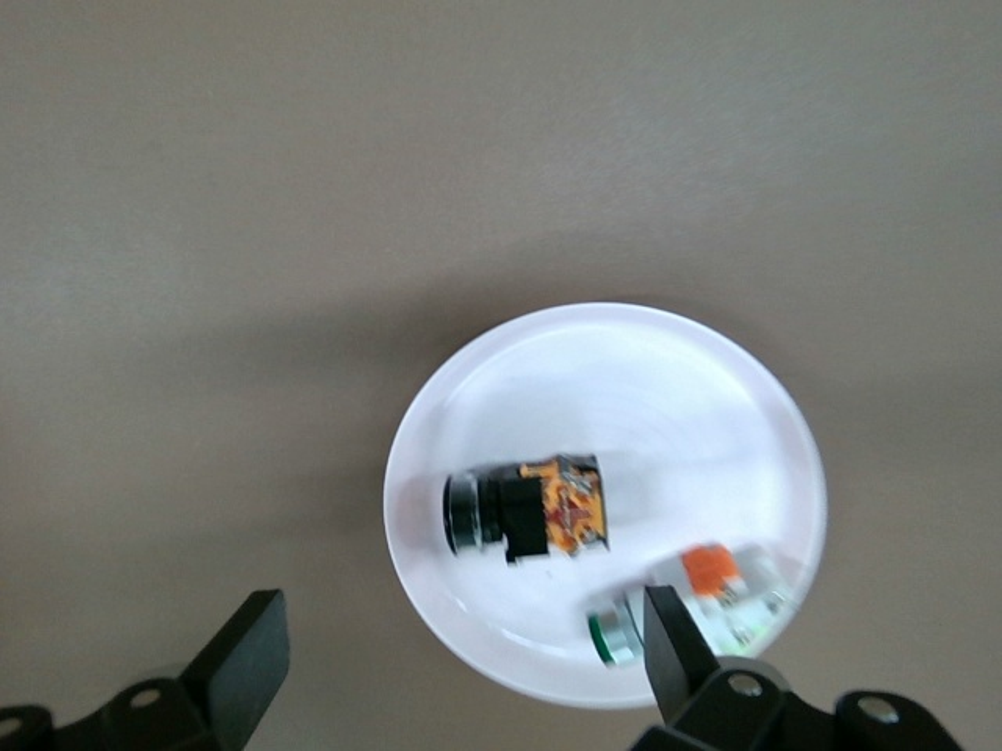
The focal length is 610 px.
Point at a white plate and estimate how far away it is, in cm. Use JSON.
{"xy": [700, 441], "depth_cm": 26.0}
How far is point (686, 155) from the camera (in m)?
0.240
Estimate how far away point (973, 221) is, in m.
0.236
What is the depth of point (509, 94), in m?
0.241
